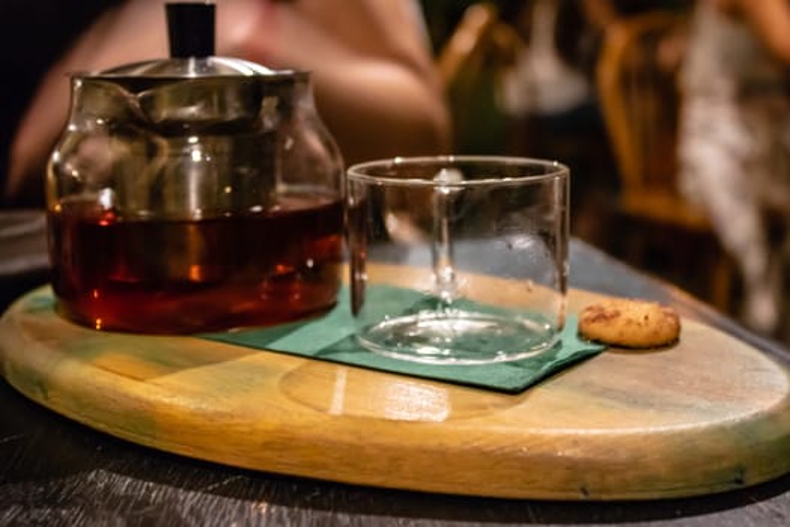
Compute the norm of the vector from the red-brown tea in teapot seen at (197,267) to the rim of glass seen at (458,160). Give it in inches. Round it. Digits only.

4

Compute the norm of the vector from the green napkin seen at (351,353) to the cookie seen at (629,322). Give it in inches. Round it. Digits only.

4

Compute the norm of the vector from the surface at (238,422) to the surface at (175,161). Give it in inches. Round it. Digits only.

5

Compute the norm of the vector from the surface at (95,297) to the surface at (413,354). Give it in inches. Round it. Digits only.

5

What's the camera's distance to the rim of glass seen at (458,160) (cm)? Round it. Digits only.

62

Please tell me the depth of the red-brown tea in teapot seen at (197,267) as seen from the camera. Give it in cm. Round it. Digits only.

57

